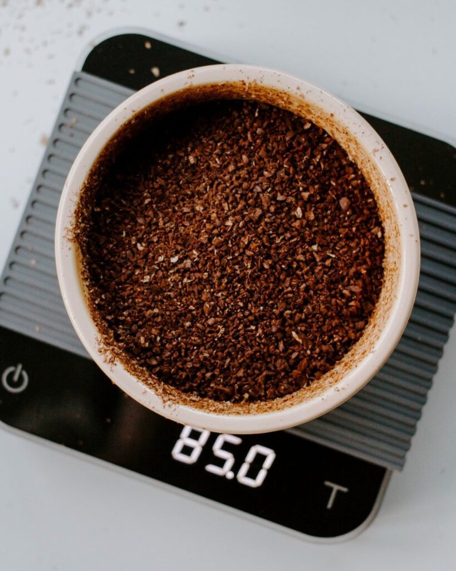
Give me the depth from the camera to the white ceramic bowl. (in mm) 226 millimetres
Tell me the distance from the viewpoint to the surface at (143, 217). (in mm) 237 millimetres
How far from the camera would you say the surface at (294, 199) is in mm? 233 millimetres
